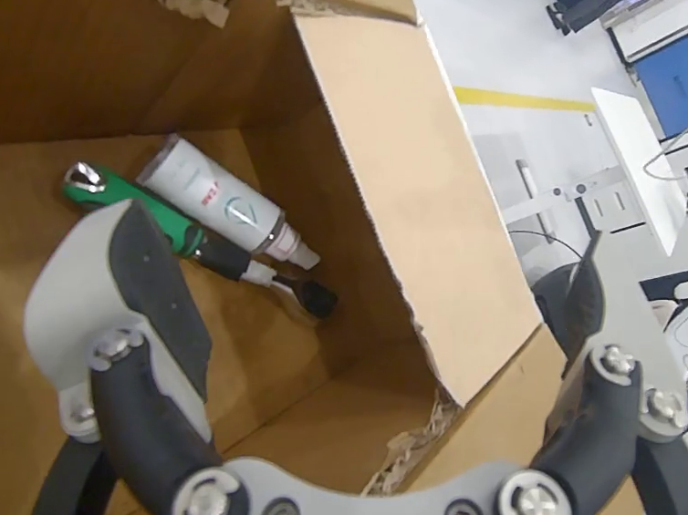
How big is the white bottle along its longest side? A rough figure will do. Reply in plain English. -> Around 0.14 meters, longest side.
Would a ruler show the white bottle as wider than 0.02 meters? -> yes
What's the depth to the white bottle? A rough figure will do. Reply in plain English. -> 0.28 meters from the camera.
